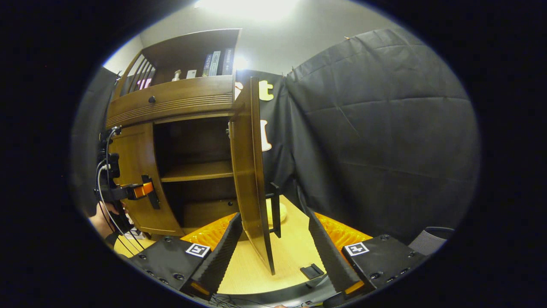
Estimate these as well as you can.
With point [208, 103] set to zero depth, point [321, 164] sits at 63.9 centimeters.
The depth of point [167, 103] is 32.3 centimeters.
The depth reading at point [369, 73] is 48.0 centimeters.
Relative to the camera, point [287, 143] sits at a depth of 121.0 centimeters.
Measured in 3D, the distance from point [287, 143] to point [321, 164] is 37.6 centimeters.
